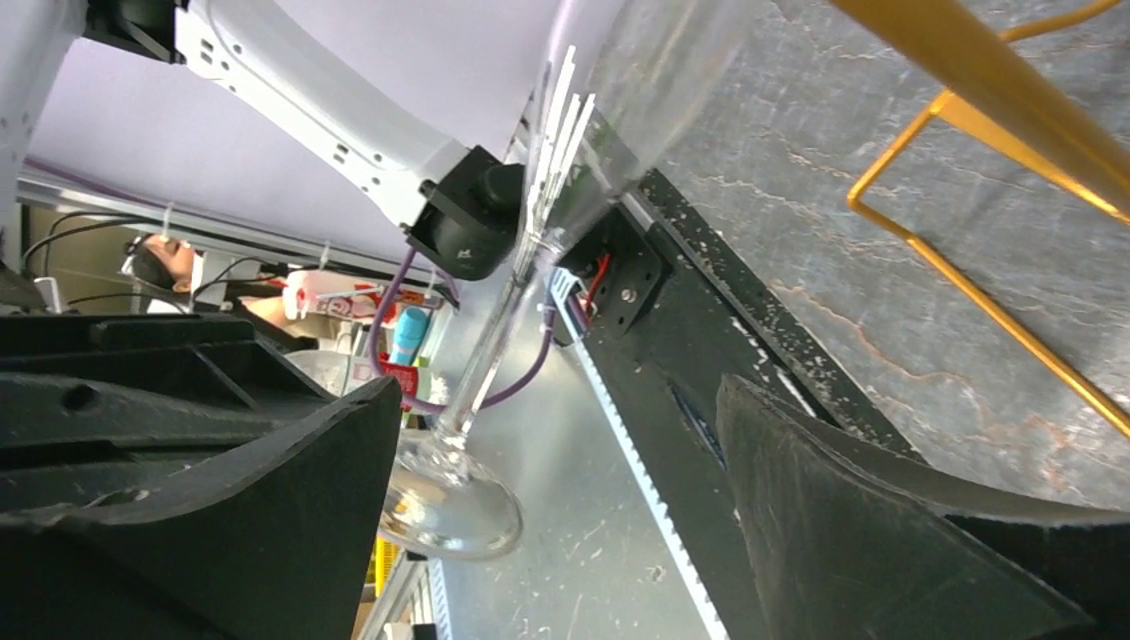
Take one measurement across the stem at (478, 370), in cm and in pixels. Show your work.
Real size ≈ 6.7 cm
Edge pixels: (443, 441), (542, 244)
Size in pixels = √((542 - 443)² + (441 - 244)²) = 220 px
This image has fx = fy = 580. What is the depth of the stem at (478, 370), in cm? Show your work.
Distance from the camera = focal length · real size / size in pixels = 580 · 6.7 / 220 = 17.7 cm
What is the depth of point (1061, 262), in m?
0.205
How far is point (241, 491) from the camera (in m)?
0.077
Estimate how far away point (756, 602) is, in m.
0.284
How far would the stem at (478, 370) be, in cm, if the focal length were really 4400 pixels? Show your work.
Distance from the camera = focal length · real size / size in pixels = 4400 · 6.7 / 220 = 134.0 cm
